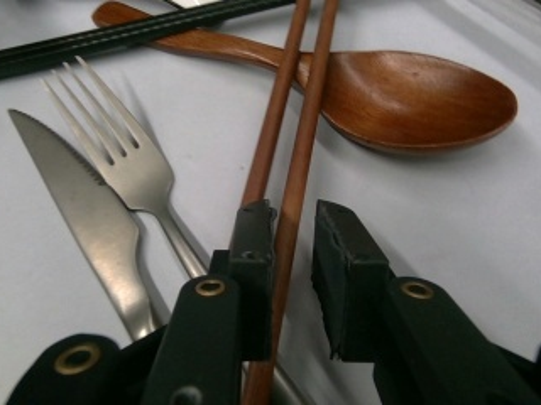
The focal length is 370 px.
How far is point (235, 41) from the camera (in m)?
0.15
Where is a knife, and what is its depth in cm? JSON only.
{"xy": [97, 216], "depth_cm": 13.4}
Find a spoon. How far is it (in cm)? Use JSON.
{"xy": [411, 103], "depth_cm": 12.1}
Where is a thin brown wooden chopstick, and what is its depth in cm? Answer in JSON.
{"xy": [259, 380], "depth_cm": 8.3}
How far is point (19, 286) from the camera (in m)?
0.13
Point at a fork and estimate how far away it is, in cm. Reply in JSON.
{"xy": [127, 157], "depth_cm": 14.3}
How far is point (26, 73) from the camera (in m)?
0.18
